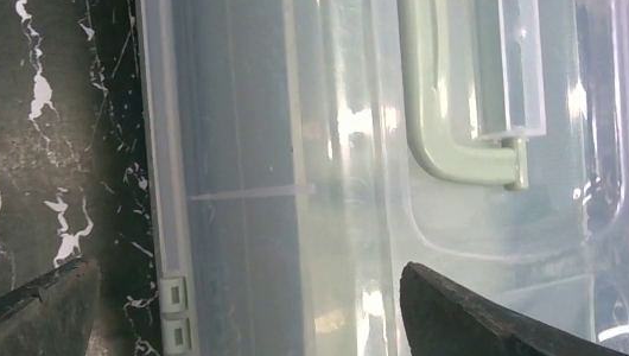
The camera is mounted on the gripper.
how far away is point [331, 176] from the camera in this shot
16.7 centimeters.
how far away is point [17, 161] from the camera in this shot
29.7 centimeters.
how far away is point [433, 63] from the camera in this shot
19.4 centimeters.
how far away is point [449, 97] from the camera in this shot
19.6 centimeters.
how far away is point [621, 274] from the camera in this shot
24.7 centimeters.
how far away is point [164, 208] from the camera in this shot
21.9 centimeters.
